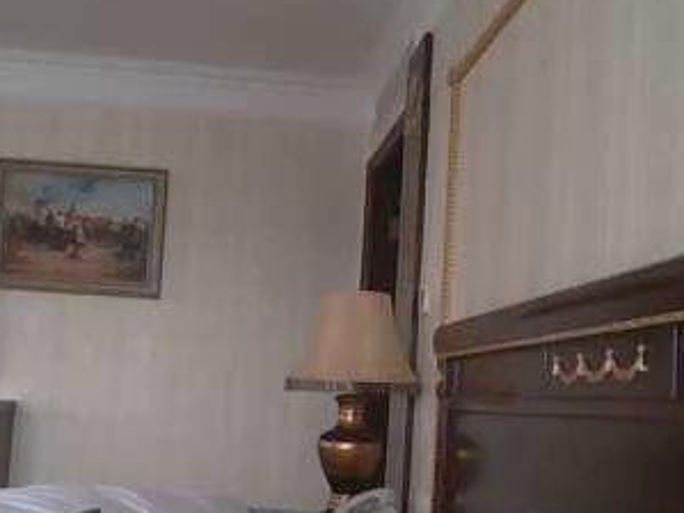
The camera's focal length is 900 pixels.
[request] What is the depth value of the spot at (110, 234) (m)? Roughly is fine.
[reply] The spot at (110, 234) sits about 4.04 meters away.
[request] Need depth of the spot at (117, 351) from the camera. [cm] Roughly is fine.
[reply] It's 397 centimeters away.
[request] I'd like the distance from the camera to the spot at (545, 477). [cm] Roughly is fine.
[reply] Maybe 167 centimeters.
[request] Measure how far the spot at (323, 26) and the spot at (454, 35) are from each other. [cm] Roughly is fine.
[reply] approx 102 centimeters
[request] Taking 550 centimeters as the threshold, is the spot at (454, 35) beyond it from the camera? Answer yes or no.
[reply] no
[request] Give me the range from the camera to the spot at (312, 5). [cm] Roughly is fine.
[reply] It's roughly 355 centimeters from the lens.
